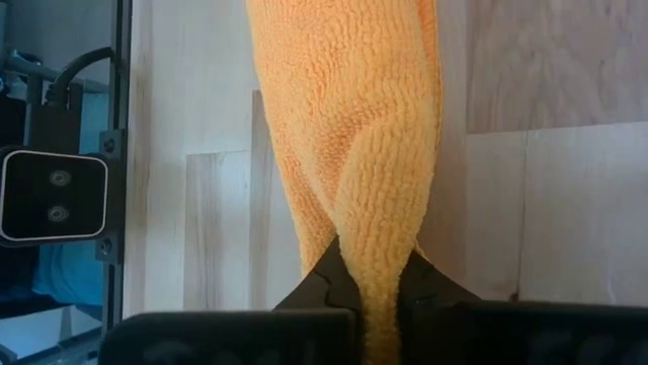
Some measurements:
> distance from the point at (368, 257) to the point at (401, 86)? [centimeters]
It's about 4.9 centimeters.
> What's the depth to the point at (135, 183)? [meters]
About 0.191 meters.
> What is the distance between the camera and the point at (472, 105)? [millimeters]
Its depth is about 102 millimeters.
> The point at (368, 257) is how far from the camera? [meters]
The point at (368, 257) sits about 0.086 meters away.
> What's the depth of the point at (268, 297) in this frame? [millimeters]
About 141 millimeters from the camera.
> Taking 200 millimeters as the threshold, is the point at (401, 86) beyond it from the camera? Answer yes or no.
No
